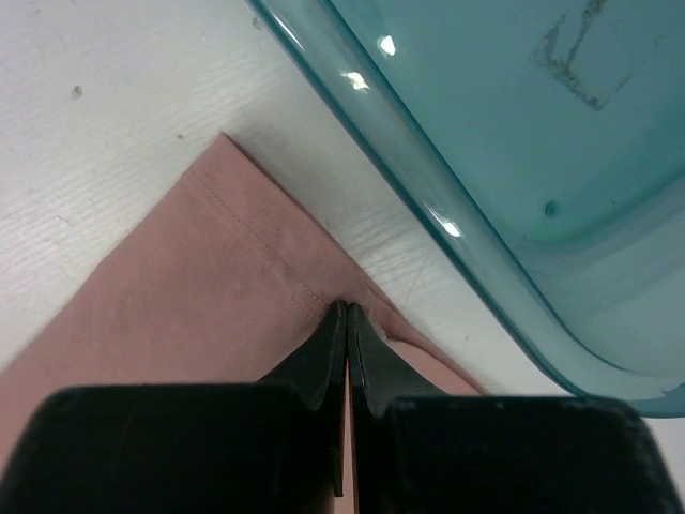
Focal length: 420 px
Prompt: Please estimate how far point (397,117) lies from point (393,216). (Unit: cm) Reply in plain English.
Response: Point (397,117) and point (393,216) sit about 9.5 centimetres from each other.

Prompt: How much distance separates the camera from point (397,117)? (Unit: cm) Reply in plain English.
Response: The scene depth at point (397,117) is 10.1 centimetres.

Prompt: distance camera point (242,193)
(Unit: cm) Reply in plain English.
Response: Point (242,193) is at a depth of 18.1 centimetres.

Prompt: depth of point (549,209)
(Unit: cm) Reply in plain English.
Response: Along the camera's viewing axis, point (549,209) is 20.4 centimetres out.

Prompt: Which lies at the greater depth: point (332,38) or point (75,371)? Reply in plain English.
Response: Of point (332,38) and point (75,371), the one with the larger depth is point (75,371).

